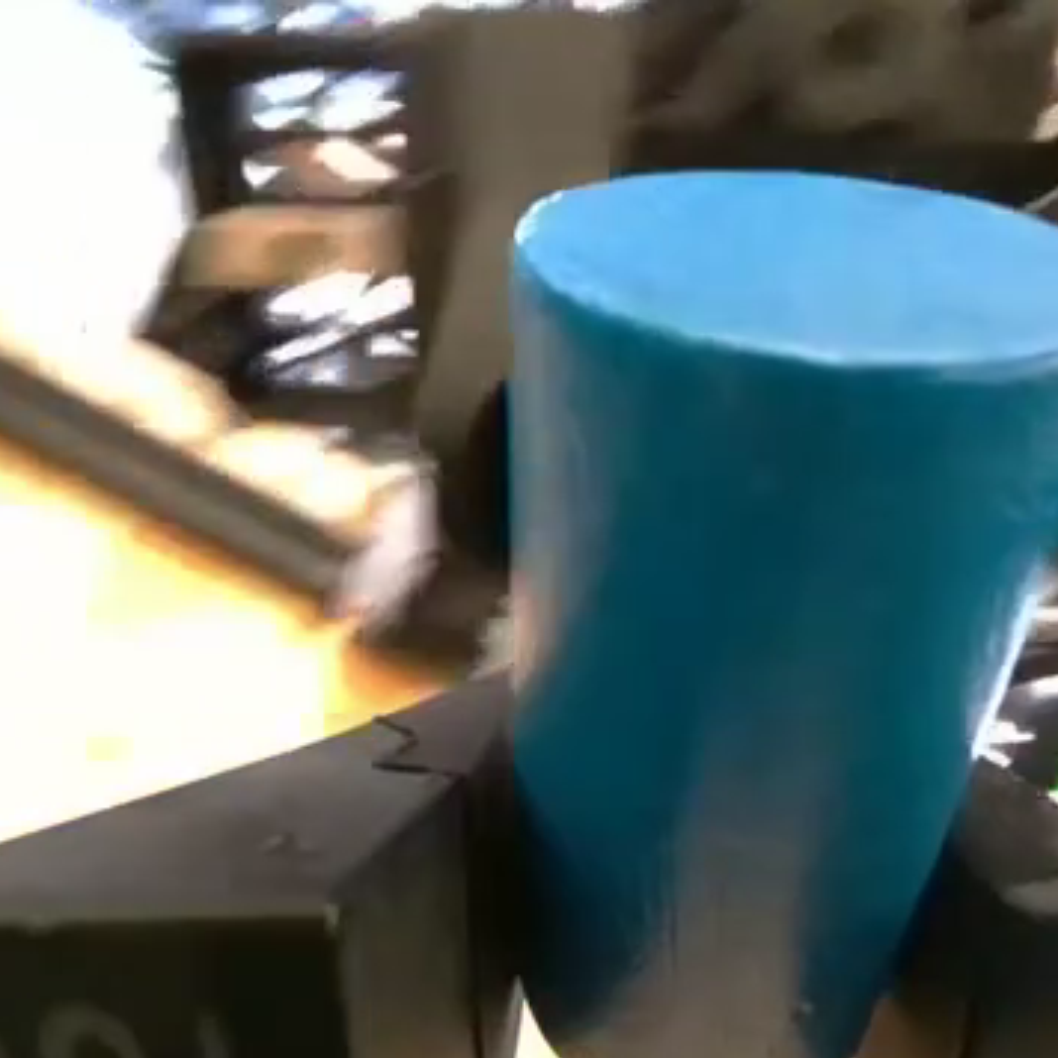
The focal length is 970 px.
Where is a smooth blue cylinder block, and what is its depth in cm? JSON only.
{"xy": [803, 566], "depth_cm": 5.2}
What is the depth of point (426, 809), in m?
0.063
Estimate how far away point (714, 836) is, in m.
0.063
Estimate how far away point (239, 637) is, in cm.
49.5
